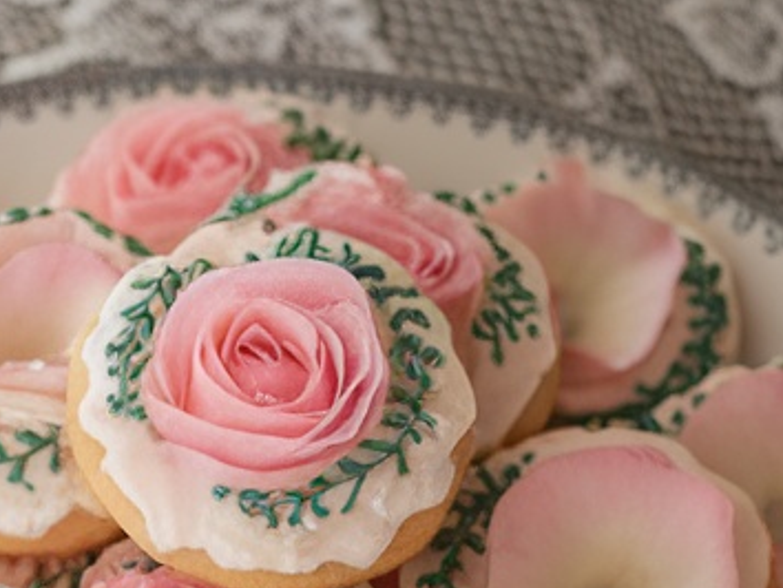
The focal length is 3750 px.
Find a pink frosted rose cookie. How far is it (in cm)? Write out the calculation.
Pixel: (270, 410)
Edge pixels: (71, 368), (467, 449)
Apparent span = √((467 - 71)² + (449 - 368)²) = 404 px
Actual span ≈ 7.3 cm
Distance = focal length × actual span / apparent span = 3750 × 7.3 / 404 = 67.8 cm
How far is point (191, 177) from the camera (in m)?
0.756
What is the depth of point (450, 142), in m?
0.811
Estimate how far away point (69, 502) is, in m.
0.700
